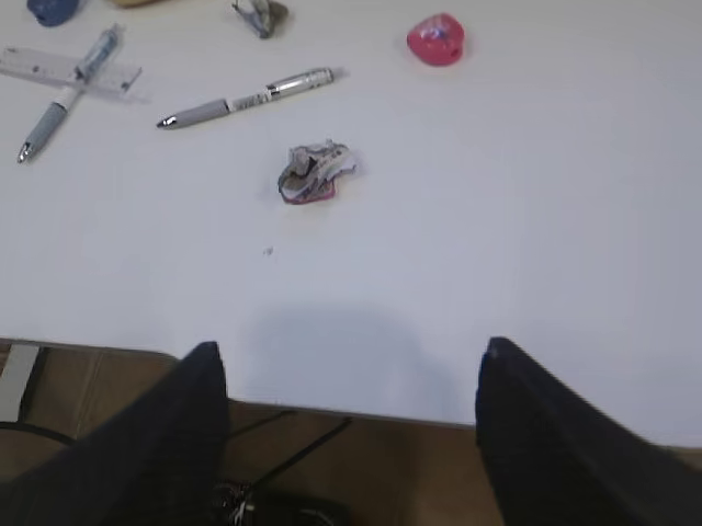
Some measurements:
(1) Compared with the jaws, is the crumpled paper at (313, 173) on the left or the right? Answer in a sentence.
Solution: The crumpled paper at (313, 173) is positioned to the gripper's left.
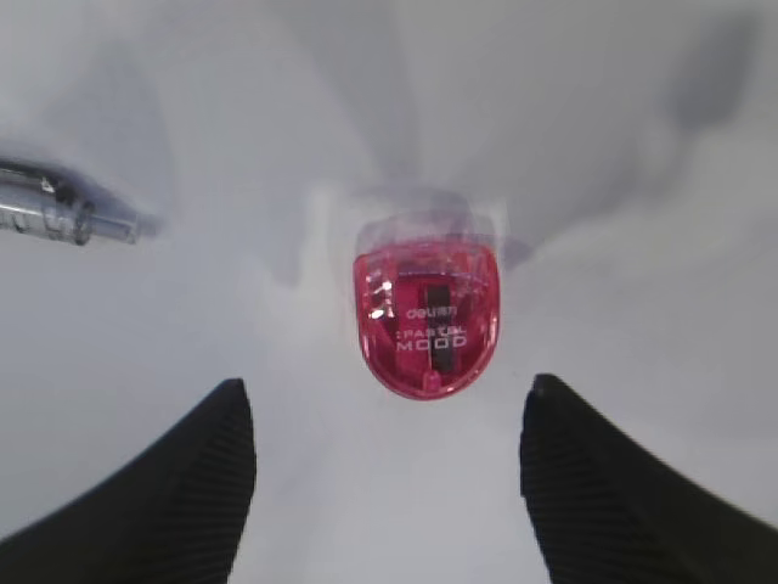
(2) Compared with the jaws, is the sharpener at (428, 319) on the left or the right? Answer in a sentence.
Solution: The sharpener at (428, 319) is positioned to the gripper's right.
